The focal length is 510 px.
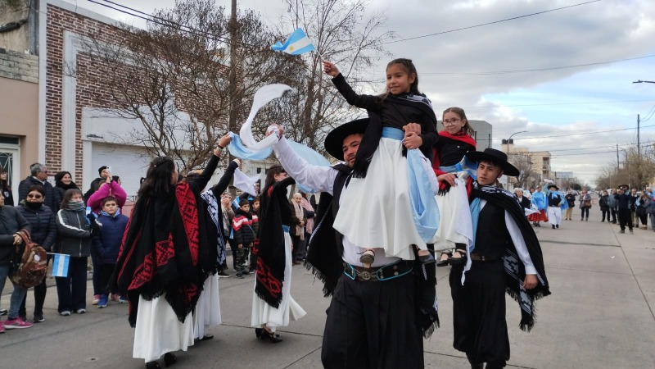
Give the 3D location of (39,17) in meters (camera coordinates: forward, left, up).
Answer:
(12.48, 7.08, 4.10)

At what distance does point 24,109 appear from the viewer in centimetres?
1224

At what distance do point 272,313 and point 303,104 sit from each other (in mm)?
10978

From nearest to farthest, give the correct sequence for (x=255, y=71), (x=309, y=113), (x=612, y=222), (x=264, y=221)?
(x=264, y=221)
(x=255, y=71)
(x=309, y=113)
(x=612, y=222)

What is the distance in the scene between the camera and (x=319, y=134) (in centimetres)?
1658

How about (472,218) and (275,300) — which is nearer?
(472,218)

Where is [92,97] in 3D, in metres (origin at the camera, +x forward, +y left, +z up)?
(13.57, 6.28, 2.31)

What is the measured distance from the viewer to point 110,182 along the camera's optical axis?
8352 mm

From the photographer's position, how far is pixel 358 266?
9.67 ft

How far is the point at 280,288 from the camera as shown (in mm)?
5422

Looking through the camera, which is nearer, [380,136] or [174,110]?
[380,136]

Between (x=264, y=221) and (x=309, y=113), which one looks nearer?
(x=264, y=221)

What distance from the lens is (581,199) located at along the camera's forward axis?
97.8 ft

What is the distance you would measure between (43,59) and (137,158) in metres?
3.93

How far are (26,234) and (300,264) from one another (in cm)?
657

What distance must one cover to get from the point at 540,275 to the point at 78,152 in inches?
503

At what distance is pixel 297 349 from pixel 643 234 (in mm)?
19620

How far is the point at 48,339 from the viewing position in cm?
571

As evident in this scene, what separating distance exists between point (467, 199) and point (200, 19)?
8.83 metres

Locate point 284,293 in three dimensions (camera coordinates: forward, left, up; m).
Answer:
(5.50, 0.47, -1.19)

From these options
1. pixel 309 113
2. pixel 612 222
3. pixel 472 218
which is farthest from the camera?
pixel 612 222

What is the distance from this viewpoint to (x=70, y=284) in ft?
23.2

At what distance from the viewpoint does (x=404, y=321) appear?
286cm
